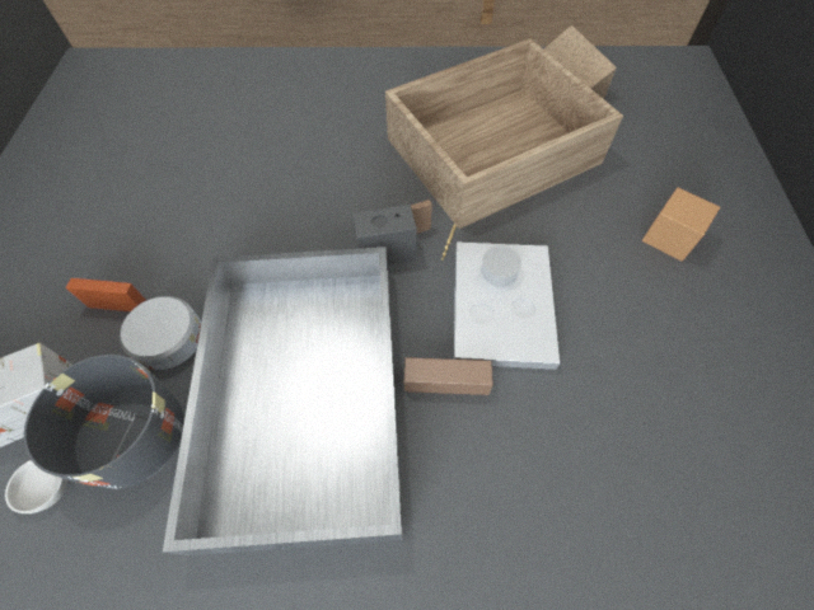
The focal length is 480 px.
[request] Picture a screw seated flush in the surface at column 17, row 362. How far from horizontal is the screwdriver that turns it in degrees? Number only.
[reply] 90
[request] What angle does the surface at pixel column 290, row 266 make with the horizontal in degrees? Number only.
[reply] 90
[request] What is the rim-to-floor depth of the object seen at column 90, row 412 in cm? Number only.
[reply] 7.0
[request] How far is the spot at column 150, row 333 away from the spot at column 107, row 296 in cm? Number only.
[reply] 8.2
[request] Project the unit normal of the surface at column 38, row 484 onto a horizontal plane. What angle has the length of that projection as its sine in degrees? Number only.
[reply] 0
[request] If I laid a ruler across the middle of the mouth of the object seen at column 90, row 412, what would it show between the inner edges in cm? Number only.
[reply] 11.5
